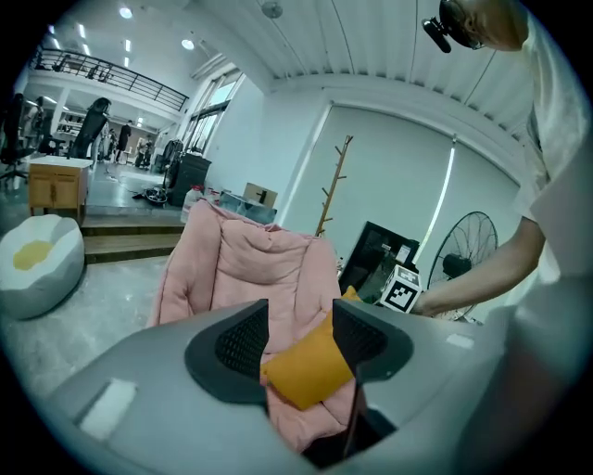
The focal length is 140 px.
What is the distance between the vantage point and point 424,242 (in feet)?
4.180

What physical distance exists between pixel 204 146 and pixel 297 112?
2.477m

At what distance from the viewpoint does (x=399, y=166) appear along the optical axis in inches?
51.77

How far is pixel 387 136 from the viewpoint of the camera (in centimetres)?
133.6

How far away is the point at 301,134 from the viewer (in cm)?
159.9

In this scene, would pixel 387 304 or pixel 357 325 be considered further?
pixel 387 304

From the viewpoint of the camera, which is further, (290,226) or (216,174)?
(216,174)

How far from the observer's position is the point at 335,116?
1.588 m

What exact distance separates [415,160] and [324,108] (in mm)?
1381

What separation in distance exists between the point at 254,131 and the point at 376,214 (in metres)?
2.212

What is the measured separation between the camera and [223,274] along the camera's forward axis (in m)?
0.464

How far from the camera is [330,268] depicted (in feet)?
1.955

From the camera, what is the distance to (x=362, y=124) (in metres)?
1.448

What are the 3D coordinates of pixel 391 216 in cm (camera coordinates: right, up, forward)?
(104.9, 19.2, 139.6)

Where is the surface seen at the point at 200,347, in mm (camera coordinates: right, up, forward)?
(-36, -42, 36)

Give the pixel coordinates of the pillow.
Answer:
(305,366)

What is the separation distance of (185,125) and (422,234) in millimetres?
6632
